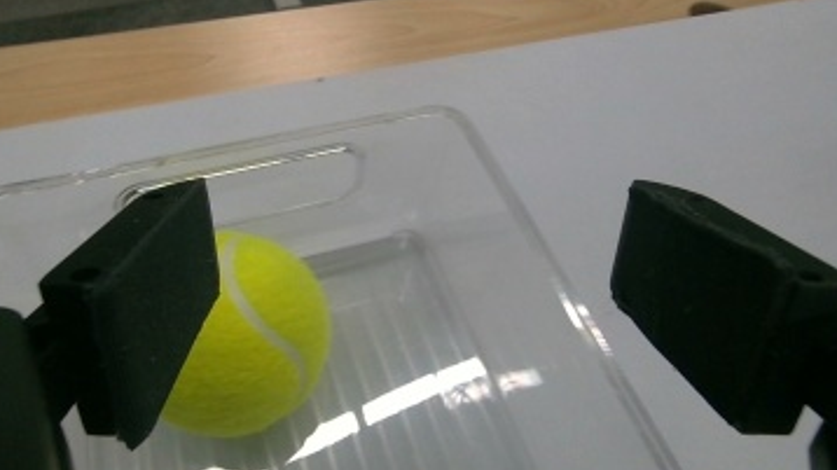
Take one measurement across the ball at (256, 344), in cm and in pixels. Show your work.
True span ≈ 6.1 cm
Endpoints: (229, 435), (285, 249)
Span in pixels = √((285 − 229)² + (435 − 249)²) = 194 px
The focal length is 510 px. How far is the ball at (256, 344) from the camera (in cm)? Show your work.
Distance from the camera = focal length × true span / span in pixels = 510 × 6.1 / 194 = 16.0 cm
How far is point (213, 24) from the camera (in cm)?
34.9
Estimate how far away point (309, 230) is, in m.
0.23
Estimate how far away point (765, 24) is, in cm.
37.1
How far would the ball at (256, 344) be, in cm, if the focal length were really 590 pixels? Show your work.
Distance from the camera = focal length × true span / span in pixels = 590 × 6.1 / 194 = 18.6 cm
